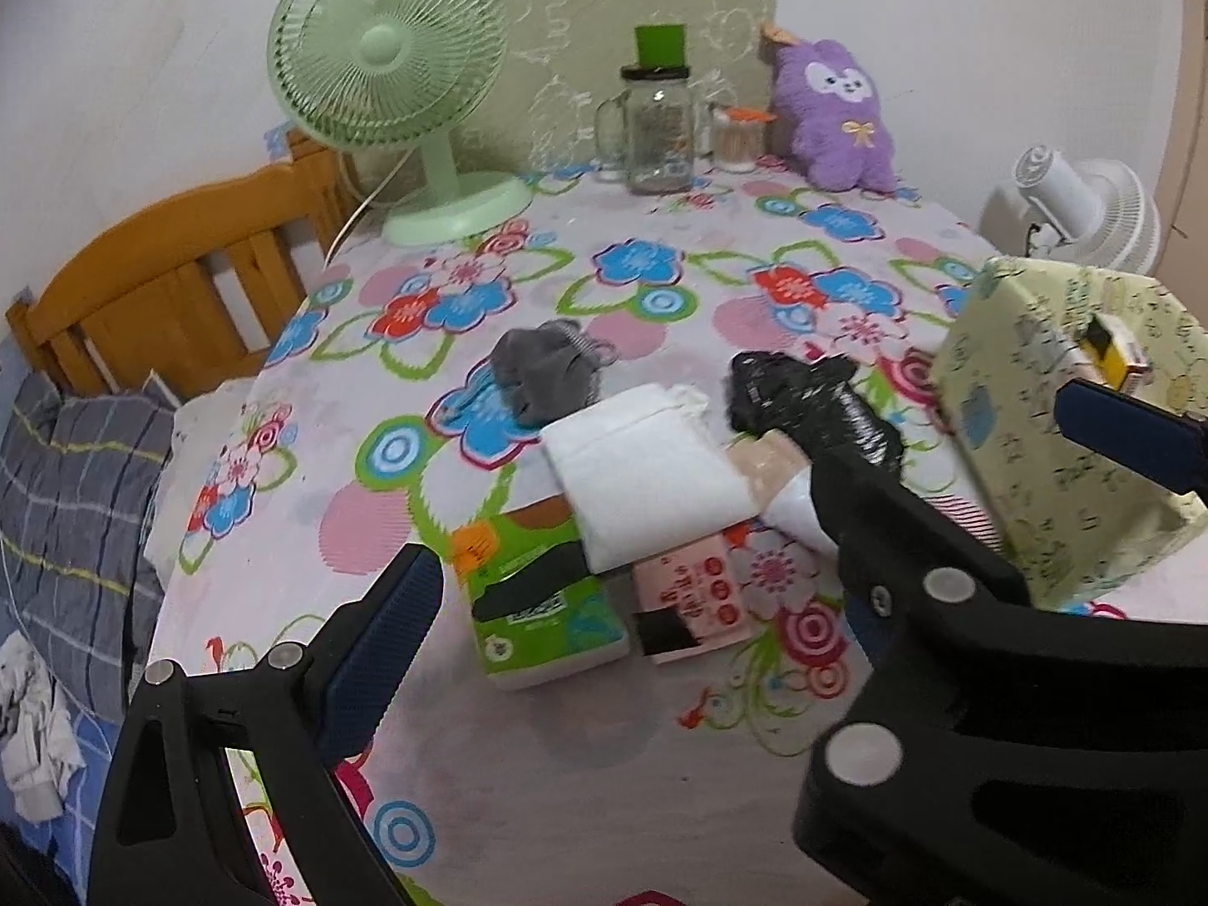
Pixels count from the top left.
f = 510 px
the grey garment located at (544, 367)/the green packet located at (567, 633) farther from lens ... the grey garment
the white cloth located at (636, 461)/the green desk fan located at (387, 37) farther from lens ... the green desk fan
